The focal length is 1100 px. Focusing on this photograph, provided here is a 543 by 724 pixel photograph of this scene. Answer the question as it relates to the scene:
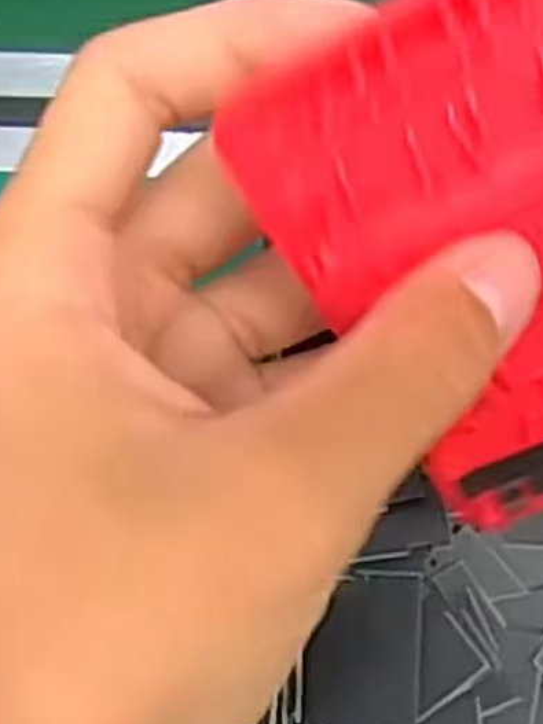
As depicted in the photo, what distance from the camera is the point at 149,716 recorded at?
0.168m

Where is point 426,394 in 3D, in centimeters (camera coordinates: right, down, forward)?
(2.4, 0.6, 17.5)

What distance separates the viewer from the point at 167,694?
169 millimetres

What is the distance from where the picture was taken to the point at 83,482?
16.9 centimetres

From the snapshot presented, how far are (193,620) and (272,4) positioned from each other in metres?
0.103

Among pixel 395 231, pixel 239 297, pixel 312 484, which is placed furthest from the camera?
pixel 239 297

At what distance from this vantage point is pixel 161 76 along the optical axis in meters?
0.194

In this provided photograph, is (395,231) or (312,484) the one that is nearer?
(312,484)

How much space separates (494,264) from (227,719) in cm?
8.8

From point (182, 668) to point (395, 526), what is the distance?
0.128m

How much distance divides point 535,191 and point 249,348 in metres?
0.064

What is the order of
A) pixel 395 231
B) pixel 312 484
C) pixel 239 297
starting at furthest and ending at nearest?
1. pixel 239 297
2. pixel 395 231
3. pixel 312 484

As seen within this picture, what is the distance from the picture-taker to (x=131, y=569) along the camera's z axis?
0.164 meters

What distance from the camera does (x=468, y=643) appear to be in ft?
0.902

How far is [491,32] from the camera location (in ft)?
0.531

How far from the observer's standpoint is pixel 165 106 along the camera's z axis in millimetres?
196

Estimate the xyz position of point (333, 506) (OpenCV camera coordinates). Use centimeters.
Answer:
(1.0, 2.3, 17.1)

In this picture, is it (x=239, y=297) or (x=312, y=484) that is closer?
(x=312, y=484)

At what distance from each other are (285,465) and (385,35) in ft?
0.212

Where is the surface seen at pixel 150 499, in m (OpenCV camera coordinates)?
(-0.019, 0.021, 0.167)

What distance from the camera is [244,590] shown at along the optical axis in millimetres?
168
